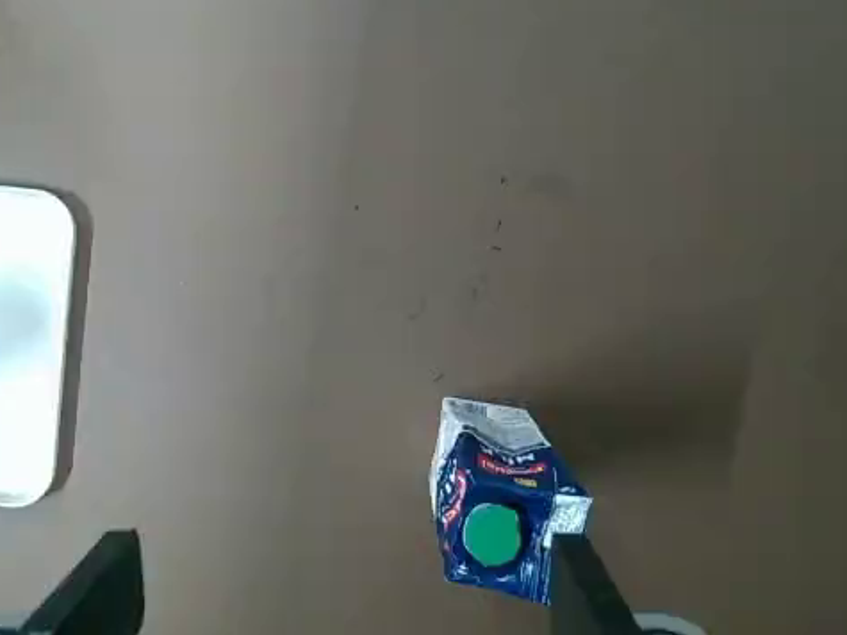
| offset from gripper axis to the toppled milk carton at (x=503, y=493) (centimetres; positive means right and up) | (7.2, -8.1) |
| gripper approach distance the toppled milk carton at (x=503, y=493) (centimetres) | 22.4 |
